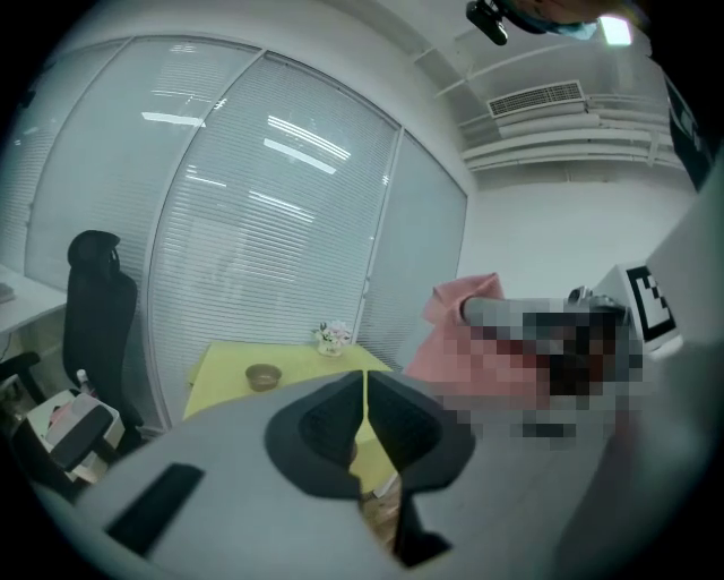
(1) How far off is the spot at pixel <520, 290> from the spot at pixel <507, 196>, in centimetres?
Solution: 103.1 cm
(2) What's the distance from my viewpoint to the spot at pixel <215, 216>, in centimetres?
Solution: 54.9 cm
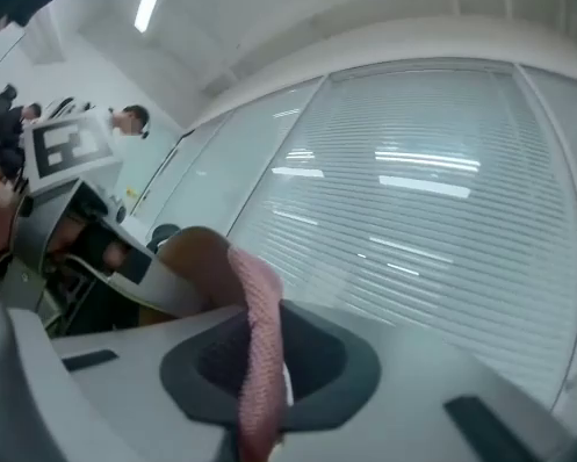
(3) How far off is the spot at pixel <136, 230> from the spot at pixel <281, 128>, in centimetres?
Solution: 151.2 cm
(4) What's the distance from my viewpoint to the spot at pixel <229, 141>, in centimetres?
Solution: 111.3 cm
